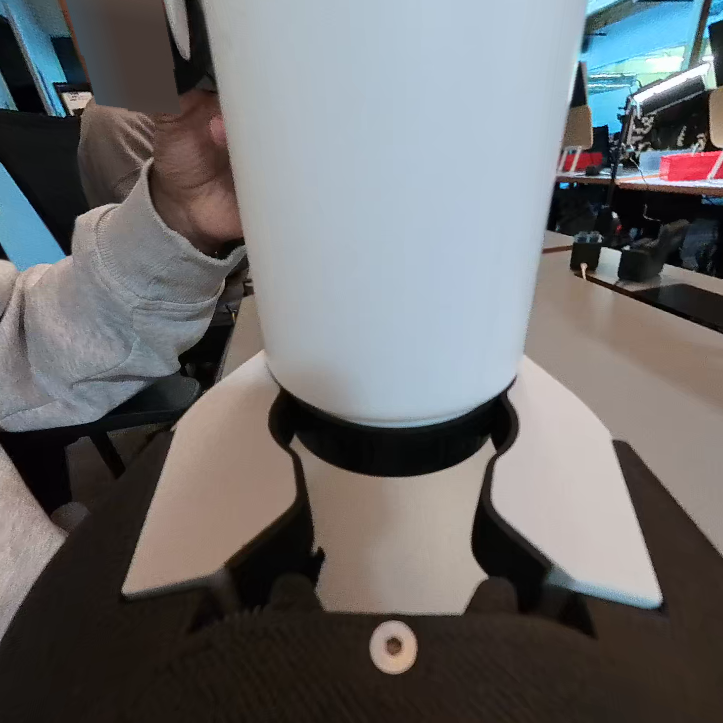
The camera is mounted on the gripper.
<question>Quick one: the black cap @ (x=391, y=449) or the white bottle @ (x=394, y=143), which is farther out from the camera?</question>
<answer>The black cap</answer>
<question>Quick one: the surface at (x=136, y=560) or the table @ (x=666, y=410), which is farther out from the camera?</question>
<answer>The table @ (x=666, y=410)</answer>
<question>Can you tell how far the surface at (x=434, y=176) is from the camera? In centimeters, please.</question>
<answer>6.6 cm</answer>
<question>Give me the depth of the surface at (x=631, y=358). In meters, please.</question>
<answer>0.413 m</answer>
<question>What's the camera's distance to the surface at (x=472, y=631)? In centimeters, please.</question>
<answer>5.0 cm</answer>
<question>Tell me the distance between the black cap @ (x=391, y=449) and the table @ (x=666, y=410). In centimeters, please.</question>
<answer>34.8 cm</answer>
